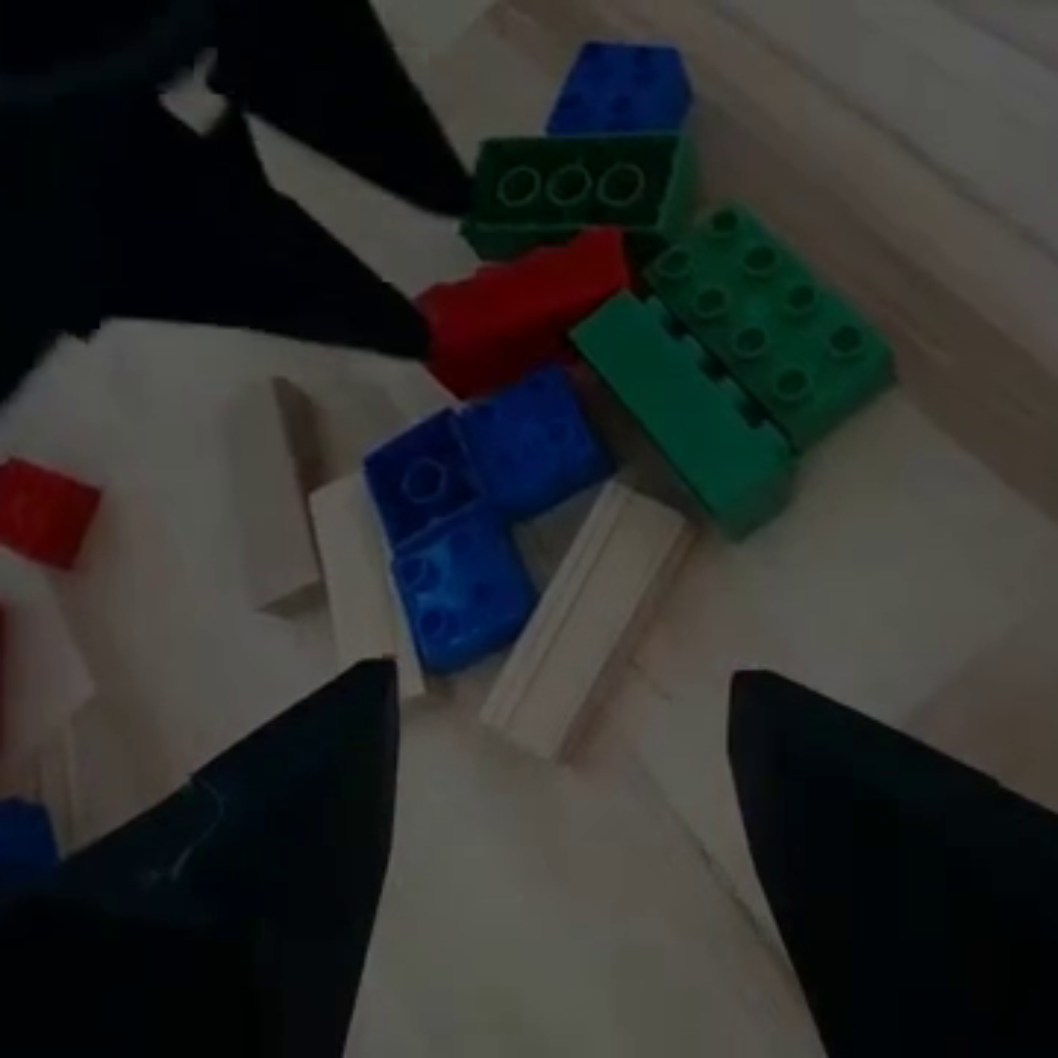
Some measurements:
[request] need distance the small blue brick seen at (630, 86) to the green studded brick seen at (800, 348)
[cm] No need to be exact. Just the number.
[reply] 10
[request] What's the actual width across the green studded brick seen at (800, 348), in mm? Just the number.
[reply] 30
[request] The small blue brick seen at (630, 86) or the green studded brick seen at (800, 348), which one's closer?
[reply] green studded brick
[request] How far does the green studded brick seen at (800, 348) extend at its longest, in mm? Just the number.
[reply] 66
